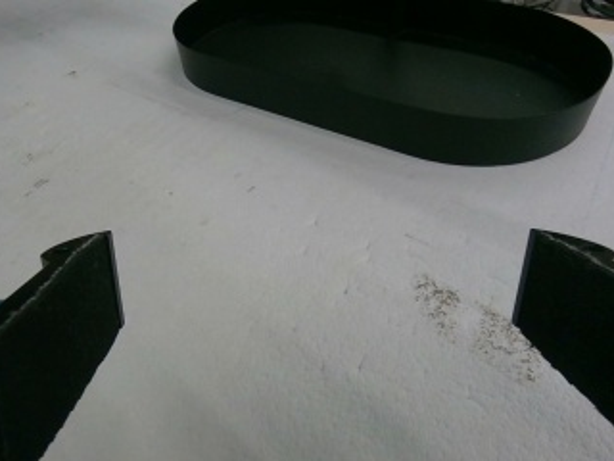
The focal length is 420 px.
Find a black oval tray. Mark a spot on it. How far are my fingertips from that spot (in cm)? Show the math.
Where the fingertips would meet: pixel (305, 254), depth ≈ 11.2 cm
Black oval tray: pixel (463, 81), depth ≈ 27.7 cm
Ahead = object depth - fingertip depth = 27.7 - 11.2 = 16.5 cm
Right of the fingertips ≈ 11.9 cm
Down from the fingertips ≈ -10.6 cm
Total distance = sqrt(ahead^2 + right^2 + down^2) = sqrt(16.5^2 + 11.9^2 + (-10.6)^2) = 22.9 cm
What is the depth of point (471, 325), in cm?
15.8
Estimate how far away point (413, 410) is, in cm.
13.9
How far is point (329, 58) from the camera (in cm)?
31.8
